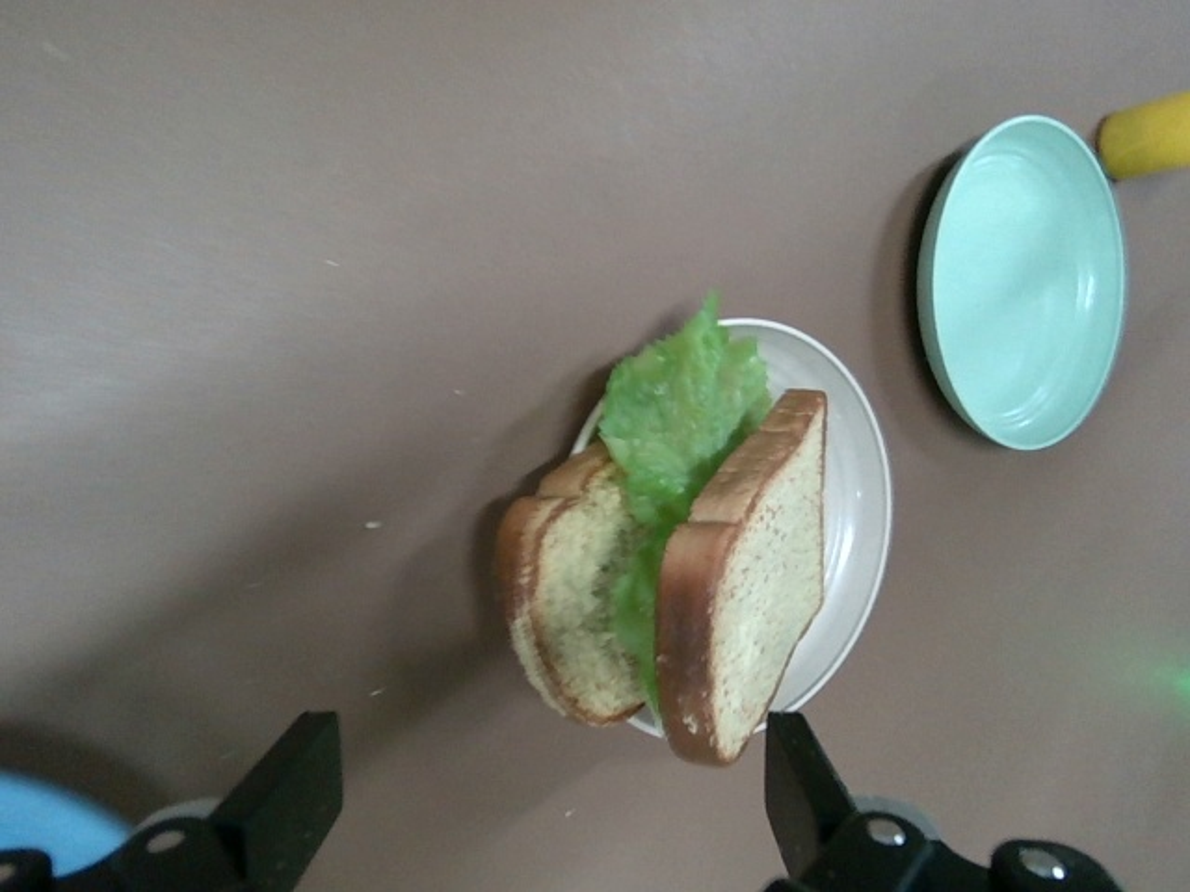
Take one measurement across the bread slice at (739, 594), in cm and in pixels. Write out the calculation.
Physical span ≈ 10.9 cm
Edge pixels: (738, 757), (741, 445)
Span in pixels = √((741 - 738)² + (757 - 445)²) = 312 px
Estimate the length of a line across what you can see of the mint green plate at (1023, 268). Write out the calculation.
Physical span ≈ 19.2 cm
Edge pixels: (1021, 118), (1021, 448)
Span in pixels = 448 - 118 = 330 px
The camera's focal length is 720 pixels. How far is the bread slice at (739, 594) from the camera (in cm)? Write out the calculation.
Depth = focal length · physical span / span in pixels = 720 · 10.9 / 312 = 25.2 cm
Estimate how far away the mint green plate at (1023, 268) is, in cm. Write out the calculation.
Depth = focal length · physical span / span in pixels = 720 · 19.2 / 330 = 41.9 cm
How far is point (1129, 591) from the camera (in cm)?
56.3
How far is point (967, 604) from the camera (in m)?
0.46
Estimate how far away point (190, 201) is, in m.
0.24
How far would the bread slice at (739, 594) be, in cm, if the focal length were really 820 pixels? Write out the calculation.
Depth = focal length · physical span / span in pixels = 820 · 10.9 / 312 = 28.6 cm
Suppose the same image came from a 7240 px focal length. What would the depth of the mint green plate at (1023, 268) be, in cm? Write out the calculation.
Depth = focal length · physical span / span in pixels = 7240 · 19.2 / 330 = 421.2 cm
